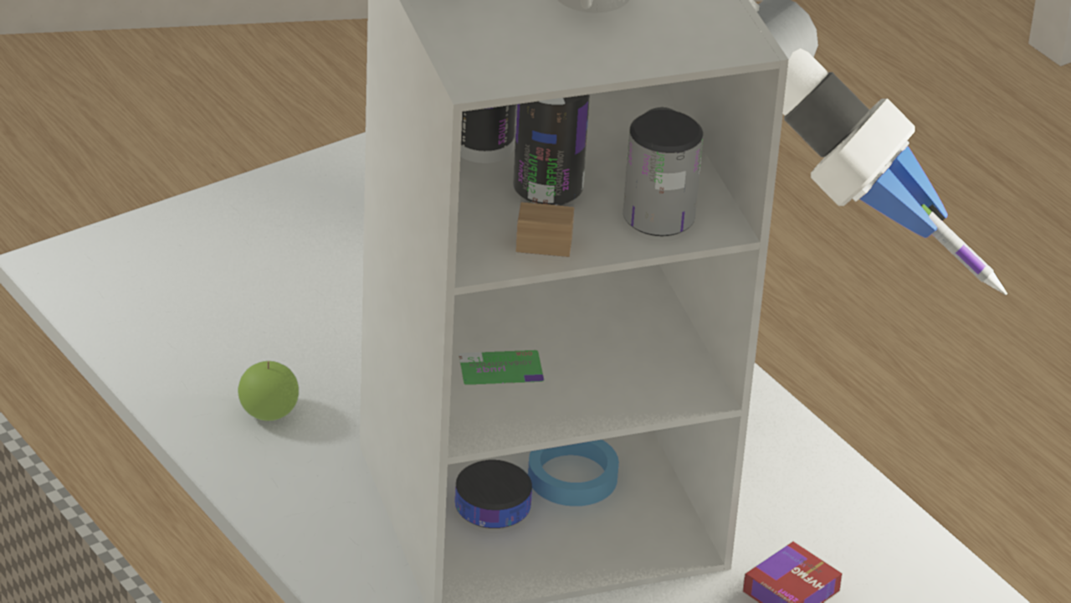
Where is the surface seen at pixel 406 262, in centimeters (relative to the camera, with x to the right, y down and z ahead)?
(-13.3, -4.0, 333.3)

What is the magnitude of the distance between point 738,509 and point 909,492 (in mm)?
1525

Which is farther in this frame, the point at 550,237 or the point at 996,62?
the point at 996,62

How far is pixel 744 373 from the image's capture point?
338.2cm

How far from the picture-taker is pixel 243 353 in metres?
3.81

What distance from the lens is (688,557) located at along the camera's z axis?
3.55 m

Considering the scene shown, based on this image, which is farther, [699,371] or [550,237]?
[699,371]

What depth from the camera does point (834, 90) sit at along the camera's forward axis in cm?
354.3

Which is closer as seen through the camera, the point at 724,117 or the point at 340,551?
the point at 724,117

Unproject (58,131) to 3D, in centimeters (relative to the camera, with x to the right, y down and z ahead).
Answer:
(-85.3, -30.3, 579.2)

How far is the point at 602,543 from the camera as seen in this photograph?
11.670 ft

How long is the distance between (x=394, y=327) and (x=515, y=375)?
0.14 metres

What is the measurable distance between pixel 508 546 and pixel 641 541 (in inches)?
5.81

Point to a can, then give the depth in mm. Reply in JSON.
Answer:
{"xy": [493, 493], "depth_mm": 3562}

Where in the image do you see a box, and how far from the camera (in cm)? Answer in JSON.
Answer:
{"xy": [792, 578], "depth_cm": 349.8}

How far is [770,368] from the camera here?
534.4 centimetres

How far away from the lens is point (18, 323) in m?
5.34

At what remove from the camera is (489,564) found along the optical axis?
3.52m
